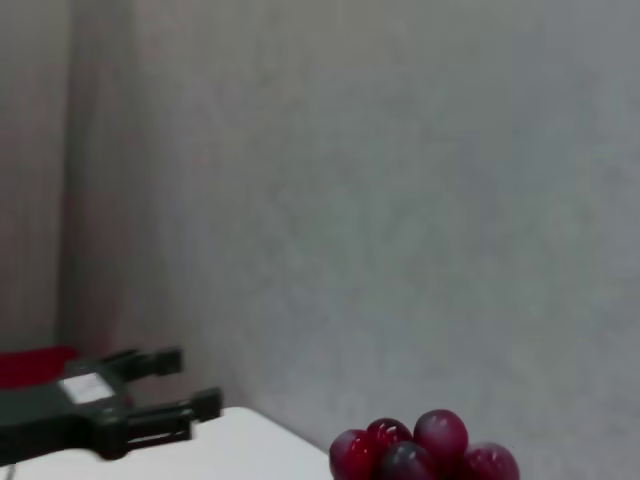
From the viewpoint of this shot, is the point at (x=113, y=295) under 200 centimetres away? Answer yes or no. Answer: yes
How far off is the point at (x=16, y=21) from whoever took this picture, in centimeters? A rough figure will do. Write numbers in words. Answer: one hundred thirty-five centimetres
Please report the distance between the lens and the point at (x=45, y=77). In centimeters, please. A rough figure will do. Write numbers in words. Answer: one hundred forty centimetres
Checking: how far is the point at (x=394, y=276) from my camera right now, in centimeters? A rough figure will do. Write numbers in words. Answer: seventy-one centimetres
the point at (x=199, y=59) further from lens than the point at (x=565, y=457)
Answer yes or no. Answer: yes
